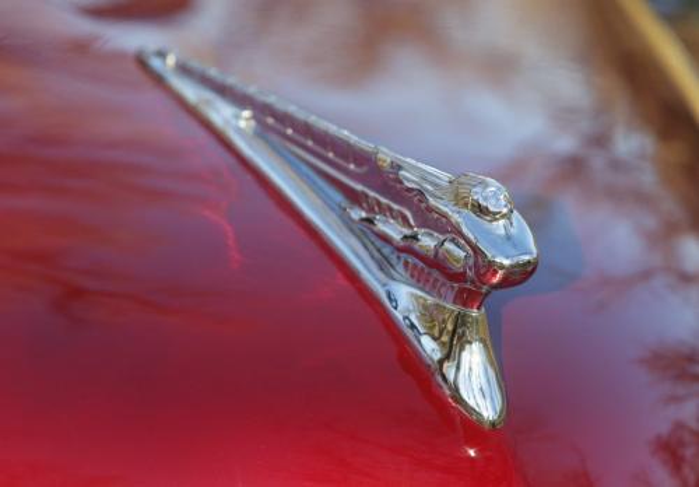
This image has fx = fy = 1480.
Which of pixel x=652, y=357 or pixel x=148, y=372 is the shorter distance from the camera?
pixel x=148, y=372
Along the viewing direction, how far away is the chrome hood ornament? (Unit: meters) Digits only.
0.848
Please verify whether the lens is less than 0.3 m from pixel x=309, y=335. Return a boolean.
False
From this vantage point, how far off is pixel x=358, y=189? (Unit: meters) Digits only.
0.864
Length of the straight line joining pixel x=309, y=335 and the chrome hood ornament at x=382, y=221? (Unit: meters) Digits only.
0.106
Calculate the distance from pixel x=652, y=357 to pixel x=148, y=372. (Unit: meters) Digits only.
0.300
